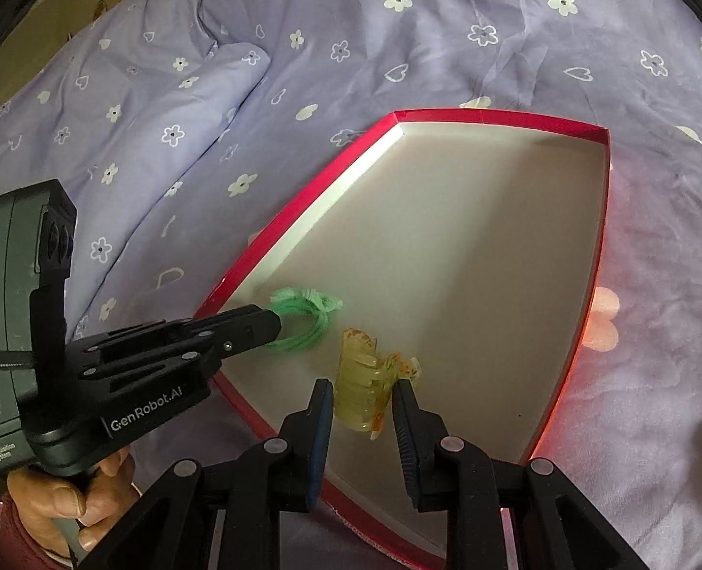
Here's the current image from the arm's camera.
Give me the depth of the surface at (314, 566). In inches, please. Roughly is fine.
3
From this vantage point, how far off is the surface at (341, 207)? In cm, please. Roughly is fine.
25
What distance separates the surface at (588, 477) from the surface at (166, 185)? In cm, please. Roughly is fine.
65
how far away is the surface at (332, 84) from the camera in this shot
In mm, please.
406
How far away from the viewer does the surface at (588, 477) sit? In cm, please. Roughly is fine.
7
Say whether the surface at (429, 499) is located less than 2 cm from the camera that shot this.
No
